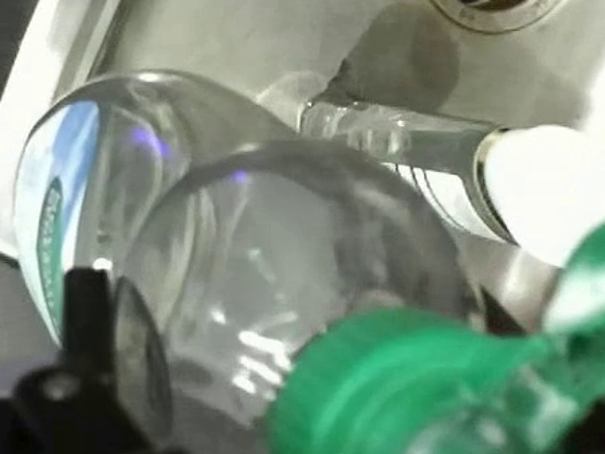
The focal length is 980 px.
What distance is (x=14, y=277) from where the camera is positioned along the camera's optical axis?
0.453 metres

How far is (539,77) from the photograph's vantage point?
0.671 meters

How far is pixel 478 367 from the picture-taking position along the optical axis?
0.362ft

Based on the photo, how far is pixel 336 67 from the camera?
0.620 metres

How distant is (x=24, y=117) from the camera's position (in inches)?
16.54

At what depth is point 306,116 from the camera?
24.08 inches

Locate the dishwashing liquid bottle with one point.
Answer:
(246, 233)

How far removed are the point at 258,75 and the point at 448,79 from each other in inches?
4.98

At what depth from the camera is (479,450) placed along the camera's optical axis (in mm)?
104

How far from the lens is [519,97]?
2.193 ft

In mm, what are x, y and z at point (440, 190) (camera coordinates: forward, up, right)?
(484, 17, 62)

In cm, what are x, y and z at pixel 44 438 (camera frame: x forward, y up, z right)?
(10.8, -2.4, -2.9)
